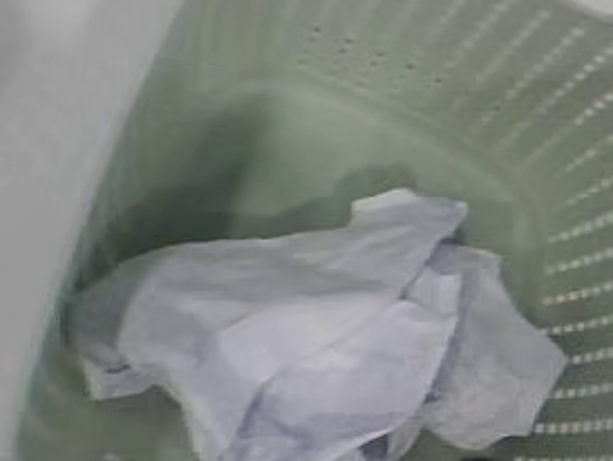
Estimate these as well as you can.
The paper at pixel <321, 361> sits 26.8 cm from the camera.
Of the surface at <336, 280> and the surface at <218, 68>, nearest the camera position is the surface at <336, 280>.
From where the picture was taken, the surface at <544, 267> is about 35.0 cm away.
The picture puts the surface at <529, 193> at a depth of 35.6 cm.
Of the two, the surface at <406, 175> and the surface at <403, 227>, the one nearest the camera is the surface at <403, 227>.
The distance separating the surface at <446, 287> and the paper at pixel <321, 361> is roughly 4.0 cm.
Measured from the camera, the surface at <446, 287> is 28.4 cm away.
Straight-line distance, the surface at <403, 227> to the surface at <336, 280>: 3.4 cm.
